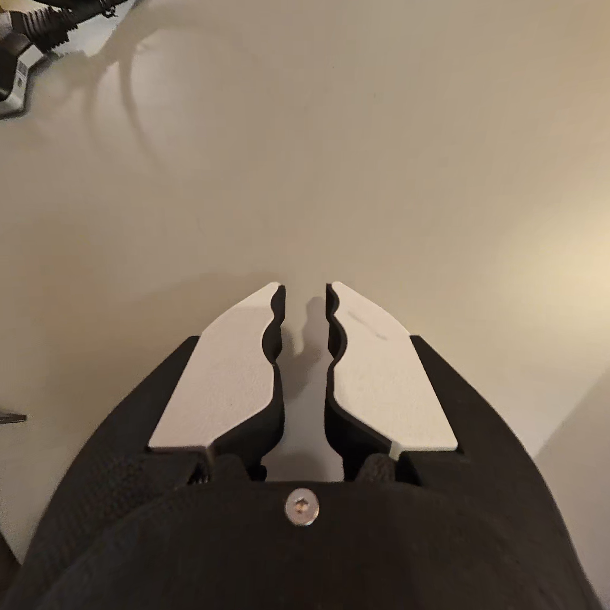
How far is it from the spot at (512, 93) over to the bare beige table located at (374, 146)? 10.5 centimeters
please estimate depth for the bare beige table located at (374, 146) 20.0 centimeters
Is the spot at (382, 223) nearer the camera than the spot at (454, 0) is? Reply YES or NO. YES
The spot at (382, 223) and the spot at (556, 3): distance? 22.3 centimeters
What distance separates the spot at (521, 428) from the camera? 16.0 centimeters
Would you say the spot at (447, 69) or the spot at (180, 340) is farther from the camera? the spot at (447, 69)
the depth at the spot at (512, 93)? 20.3 centimeters
